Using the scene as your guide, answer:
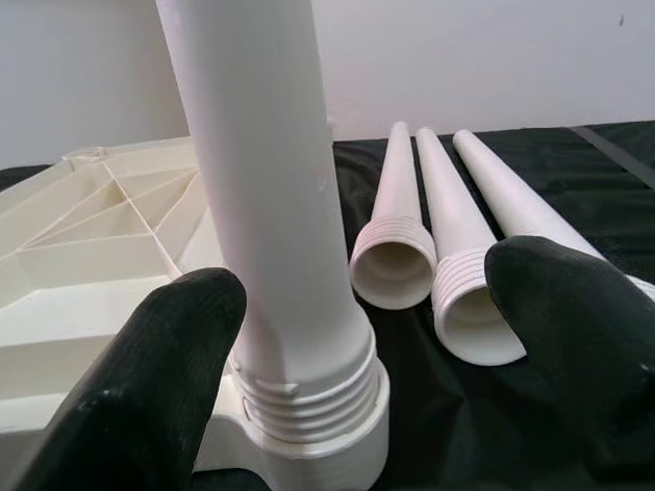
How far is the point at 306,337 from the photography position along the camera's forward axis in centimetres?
12.7

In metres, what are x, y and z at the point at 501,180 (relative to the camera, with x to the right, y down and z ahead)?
(0.149, -0.056, 0.357)

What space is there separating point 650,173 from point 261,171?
1.546 ft

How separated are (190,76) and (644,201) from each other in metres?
0.41

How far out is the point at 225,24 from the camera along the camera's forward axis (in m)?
0.09

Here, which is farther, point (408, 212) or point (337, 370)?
point (408, 212)

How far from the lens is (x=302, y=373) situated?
0.421 ft

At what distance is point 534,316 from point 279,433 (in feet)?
0.31

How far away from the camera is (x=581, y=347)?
6.6 cm

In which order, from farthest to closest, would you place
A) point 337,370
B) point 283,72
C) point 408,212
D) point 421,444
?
point 408,212, point 421,444, point 337,370, point 283,72

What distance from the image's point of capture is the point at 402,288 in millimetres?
269

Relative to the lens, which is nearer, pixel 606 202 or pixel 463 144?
pixel 606 202

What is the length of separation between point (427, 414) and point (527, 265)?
0.13 m

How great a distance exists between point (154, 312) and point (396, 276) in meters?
0.22

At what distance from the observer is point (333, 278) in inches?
4.98

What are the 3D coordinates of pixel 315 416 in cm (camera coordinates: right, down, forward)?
(-0.4, 5.4, 13.4)

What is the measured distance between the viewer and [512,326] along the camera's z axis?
9.2 cm

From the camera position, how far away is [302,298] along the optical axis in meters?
0.12

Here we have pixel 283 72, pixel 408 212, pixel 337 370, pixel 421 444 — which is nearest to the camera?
pixel 283 72

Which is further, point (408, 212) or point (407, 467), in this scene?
point (408, 212)

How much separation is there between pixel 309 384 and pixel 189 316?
0.218ft

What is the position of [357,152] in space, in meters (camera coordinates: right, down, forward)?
(0.044, -0.135, 0.606)

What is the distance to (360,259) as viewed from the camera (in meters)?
0.26
